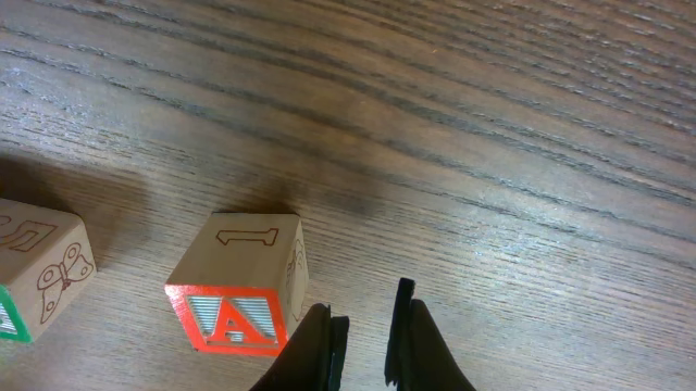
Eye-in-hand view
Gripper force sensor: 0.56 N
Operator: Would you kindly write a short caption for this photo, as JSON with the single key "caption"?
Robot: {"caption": "Toy blocks with printed pictures beside a dark robot gripper"}
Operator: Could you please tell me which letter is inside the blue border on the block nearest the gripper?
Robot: The border is actually red-orange rather than blue, and the letter inside it is A.
Operator: How far do you reckon the cube near (234, 299) is from the spot at pixel (20, 201)?
Robot: Approx. 3 inches
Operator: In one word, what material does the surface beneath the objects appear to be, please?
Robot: Wood
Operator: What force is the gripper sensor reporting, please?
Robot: 0.56 N
Operator: How much is the distance from the spot at pixel (619, 317) to the spot at pixel (331, 234)?
Robot: Approx. 4 inches
Operator: Need to know the nearer one: the cube near (234, 299) or the spot at pixel (20, 201).
Robot: The cube near (234, 299)
